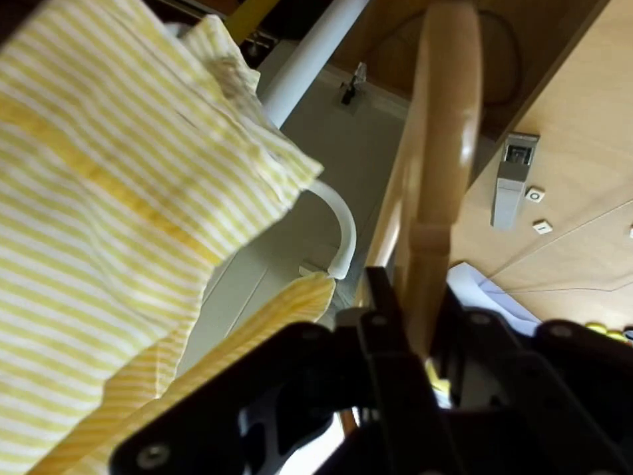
From this vantage point, how far off is the spot at x=142, y=456, in mm?
82 mm.
depth of the spot at x=520, y=118
I need it in mm.
562 mm.
how far behind the spot at x=313, y=437, depth-wise, is the spot at x=465, y=290, in mm?
712 mm.
